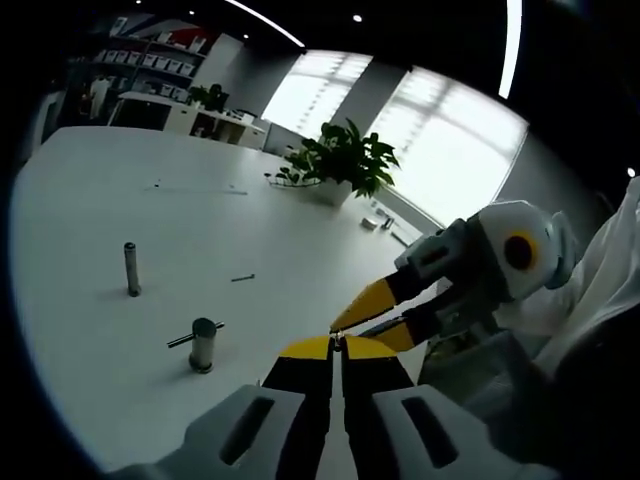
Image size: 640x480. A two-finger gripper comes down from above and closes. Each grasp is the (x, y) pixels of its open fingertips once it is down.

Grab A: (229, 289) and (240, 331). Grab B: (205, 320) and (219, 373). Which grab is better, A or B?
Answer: B

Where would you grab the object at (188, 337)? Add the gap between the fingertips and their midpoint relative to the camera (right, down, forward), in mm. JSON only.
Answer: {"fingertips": [[174, 329], [227, 369]], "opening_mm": 57, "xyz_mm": [-111, 88, 132]}

